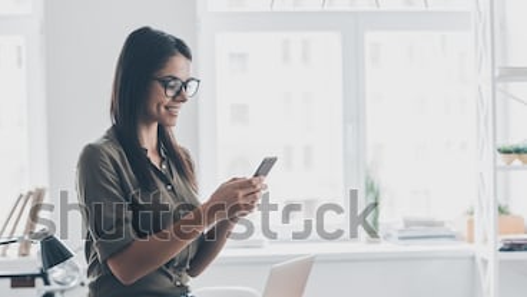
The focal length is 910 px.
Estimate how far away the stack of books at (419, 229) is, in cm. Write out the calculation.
Edge pixels: (381, 231), (453, 229)
Real size: about 32.3 cm
Size in the image = sqrt((453 - 381)^2 + (231 - 229)^2) = 72 px
Distance from the camera = focal length * real size / size in the image = 910 * 32.3 / 72 = 408.2 cm
